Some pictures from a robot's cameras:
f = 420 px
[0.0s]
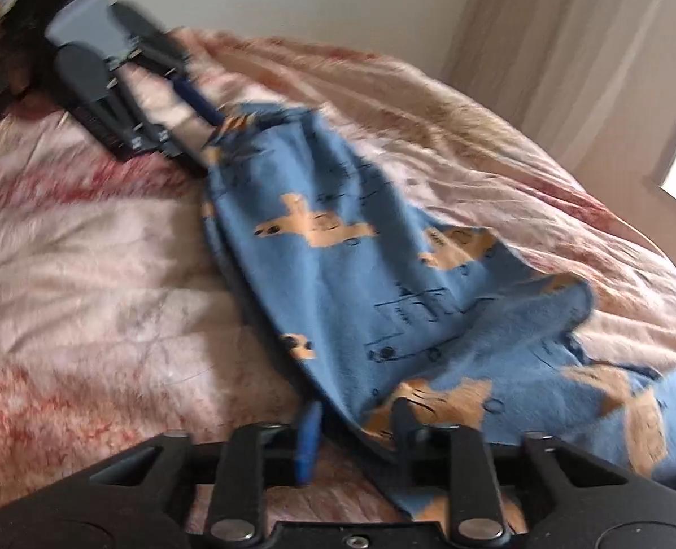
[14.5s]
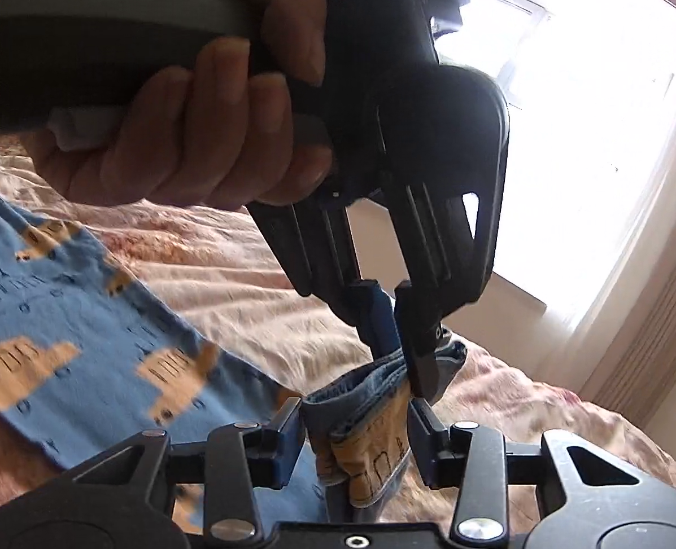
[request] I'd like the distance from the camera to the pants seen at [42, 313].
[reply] 243 millimetres
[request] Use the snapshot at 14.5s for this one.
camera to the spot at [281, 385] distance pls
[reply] 305 millimetres
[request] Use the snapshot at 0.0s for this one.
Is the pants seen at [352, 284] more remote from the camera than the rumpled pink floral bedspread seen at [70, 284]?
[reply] yes
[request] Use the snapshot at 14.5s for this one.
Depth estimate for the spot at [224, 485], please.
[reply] 67 millimetres
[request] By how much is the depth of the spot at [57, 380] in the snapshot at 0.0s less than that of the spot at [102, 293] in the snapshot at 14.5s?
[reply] 154 millimetres
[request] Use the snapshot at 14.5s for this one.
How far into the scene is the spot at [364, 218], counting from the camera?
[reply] 1801 millimetres
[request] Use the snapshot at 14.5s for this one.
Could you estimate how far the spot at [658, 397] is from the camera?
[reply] 1277 millimetres
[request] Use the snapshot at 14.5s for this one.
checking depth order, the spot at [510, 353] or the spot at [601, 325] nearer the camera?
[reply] the spot at [601, 325]
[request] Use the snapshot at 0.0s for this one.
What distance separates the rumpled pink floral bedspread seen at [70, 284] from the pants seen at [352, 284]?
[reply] 160 millimetres
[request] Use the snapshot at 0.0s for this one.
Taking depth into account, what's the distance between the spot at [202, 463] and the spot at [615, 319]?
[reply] 339 millimetres
